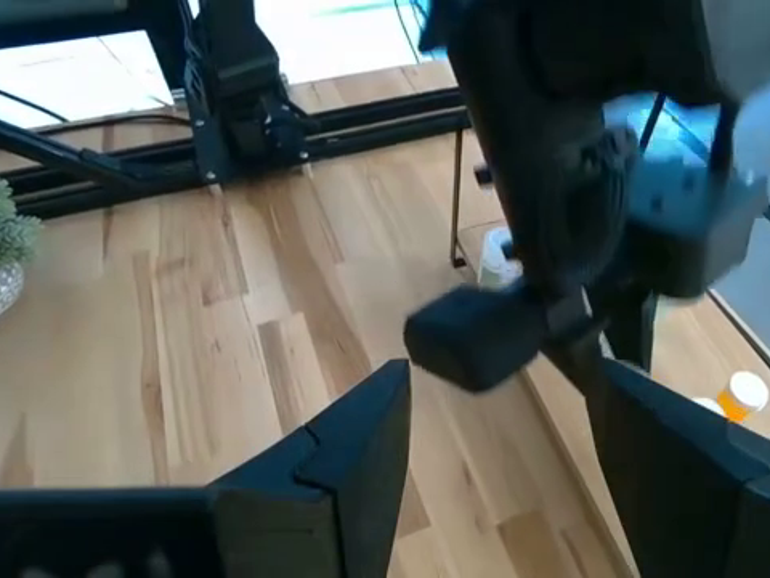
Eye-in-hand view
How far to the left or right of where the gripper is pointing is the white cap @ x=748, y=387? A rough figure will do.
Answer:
19 cm to the right
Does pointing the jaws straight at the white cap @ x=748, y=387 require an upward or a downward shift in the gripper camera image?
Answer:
down
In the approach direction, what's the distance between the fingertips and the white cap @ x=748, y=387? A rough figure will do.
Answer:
roughly 21 cm
